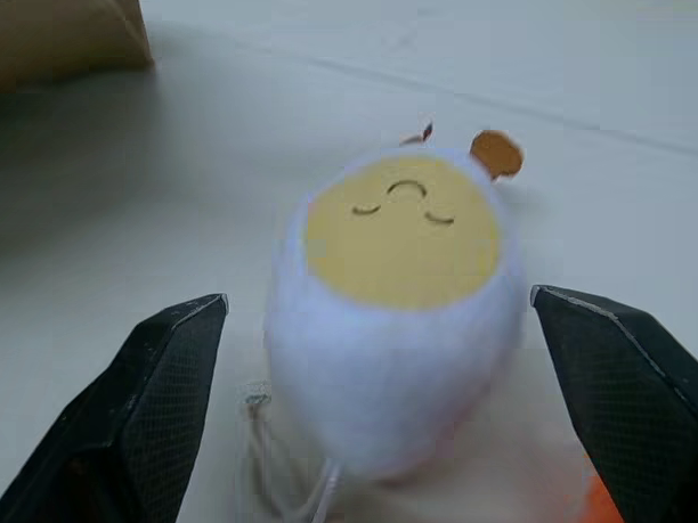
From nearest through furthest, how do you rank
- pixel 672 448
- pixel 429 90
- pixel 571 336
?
pixel 672 448
pixel 571 336
pixel 429 90

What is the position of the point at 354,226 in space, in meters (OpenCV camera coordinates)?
(0.001, -0.008, 0.105)

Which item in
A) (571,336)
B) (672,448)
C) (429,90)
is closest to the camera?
(672,448)

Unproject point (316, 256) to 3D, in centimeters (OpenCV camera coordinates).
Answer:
(-0.7, -0.1, 10.0)

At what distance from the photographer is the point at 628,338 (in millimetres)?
71

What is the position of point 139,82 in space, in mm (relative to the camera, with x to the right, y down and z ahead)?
(-109, -93, 228)

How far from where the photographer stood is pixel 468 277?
0.315 ft

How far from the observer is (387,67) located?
0.243 meters

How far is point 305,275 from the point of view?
0.324 feet

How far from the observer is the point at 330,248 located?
0.332 ft

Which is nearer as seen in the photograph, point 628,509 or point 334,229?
point 628,509

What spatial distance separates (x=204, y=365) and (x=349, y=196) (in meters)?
0.053

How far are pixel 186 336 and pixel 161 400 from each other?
14mm

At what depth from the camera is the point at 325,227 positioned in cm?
10.7

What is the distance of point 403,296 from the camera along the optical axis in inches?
3.55

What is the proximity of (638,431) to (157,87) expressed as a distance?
0.242 metres

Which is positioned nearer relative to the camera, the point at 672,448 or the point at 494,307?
the point at 672,448

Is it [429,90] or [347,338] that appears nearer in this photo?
[347,338]

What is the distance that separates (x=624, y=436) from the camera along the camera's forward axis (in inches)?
2.83

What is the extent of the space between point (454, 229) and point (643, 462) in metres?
0.056

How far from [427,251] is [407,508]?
2.26 inches

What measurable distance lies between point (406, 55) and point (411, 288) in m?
0.204

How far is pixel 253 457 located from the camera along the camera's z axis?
0.109 m
